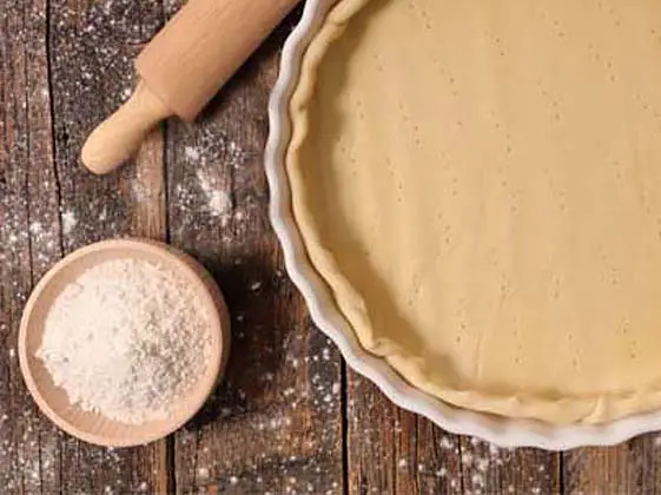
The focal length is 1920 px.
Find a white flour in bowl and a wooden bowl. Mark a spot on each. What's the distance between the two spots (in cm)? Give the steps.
White flour in bowl: pixel (126, 341), depth ≈ 90.6 cm
Wooden bowl: pixel (59, 397), depth ≈ 94.1 cm
Offset in the image plane ≈ 5.1 cm
Depth offset = 94.1 - 90.6 = 3.5 cm
Straight-line distance = sqrt(offset in the image plane^2 + depth offset^2) = sqrt(5.1^2 + 3.5^2) = 6.2 cm
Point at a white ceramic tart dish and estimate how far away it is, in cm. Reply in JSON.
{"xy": [554, 152], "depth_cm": 91.1}
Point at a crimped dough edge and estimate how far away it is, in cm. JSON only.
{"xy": [356, 304], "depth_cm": 90.5}
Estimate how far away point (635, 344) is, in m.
0.915
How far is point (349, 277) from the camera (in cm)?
91.7
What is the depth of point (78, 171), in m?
0.975
